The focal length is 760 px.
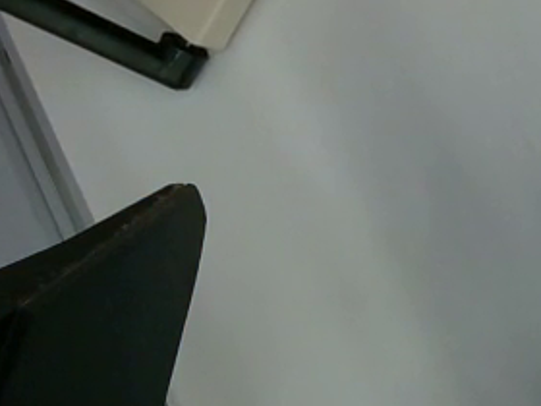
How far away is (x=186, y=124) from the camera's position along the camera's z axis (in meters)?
0.415

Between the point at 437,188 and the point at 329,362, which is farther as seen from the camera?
the point at 329,362

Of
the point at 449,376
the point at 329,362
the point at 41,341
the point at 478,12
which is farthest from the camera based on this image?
the point at 329,362

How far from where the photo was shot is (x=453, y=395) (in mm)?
360

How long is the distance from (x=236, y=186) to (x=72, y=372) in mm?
301

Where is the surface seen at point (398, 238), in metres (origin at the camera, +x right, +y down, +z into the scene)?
(0.062, 0.017, 0.364)

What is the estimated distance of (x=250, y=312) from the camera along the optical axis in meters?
0.409

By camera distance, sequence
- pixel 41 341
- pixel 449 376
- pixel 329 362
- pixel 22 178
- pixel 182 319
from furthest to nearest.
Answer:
pixel 22 178 > pixel 329 362 > pixel 449 376 > pixel 182 319 > pixel 41 341

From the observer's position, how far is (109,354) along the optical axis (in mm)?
116

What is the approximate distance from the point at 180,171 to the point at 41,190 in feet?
0.391

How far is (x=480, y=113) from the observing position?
337mm

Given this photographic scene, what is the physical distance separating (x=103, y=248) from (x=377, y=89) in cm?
26.4

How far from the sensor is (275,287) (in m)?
0.400

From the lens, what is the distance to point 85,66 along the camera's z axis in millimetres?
443

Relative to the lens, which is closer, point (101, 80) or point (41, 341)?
point (41, 341)

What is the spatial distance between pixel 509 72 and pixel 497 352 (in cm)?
13.0

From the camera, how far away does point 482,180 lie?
0.340m

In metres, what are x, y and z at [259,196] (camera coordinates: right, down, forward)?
(-0.005, -0.004, 0.398)

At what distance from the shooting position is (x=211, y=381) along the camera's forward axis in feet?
1.396

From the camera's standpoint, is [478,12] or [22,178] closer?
[478,12]

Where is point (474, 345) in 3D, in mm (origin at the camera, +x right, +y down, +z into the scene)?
(95, 67, 352)

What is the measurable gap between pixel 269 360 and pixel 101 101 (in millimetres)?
170

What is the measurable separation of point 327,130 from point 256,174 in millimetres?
46
